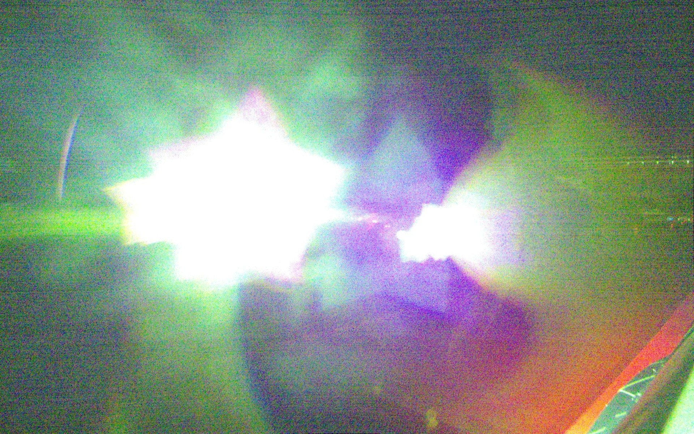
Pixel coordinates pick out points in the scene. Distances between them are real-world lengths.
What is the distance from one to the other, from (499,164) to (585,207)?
9.59 m

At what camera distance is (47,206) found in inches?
977

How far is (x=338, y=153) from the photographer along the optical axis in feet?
143

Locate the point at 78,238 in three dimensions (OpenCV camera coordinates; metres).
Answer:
(-6.24, 0.59, 8.50)

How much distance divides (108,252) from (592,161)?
50.2m

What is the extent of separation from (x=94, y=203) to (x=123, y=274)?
25.7 meters

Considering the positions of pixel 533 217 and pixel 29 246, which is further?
pixel 533 217

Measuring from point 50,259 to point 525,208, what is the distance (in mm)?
33497

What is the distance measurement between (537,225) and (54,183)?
40384mm

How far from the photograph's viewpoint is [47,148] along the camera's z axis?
1191 inches

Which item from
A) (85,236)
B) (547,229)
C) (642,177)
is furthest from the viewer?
(642,177)

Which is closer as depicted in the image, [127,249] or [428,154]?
[127,249]

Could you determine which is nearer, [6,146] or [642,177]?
[6,146]

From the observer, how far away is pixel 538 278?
8727 mm

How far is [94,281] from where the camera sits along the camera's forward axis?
702 centimetres

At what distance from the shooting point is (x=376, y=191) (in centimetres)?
4400

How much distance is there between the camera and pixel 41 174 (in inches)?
1087

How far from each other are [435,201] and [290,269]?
30.3m

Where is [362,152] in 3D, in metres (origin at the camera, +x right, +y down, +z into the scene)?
(2.42, -7.02, 43.28)

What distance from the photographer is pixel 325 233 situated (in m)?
13.1

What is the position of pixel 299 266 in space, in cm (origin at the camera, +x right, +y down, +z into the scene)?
(-115, 136, 953)

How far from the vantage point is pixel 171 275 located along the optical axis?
7.89m

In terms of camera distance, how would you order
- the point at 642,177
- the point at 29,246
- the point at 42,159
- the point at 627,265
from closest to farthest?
the point at 29,246 < the point at 627,265 < the point at 42,159 < the point at 642,177
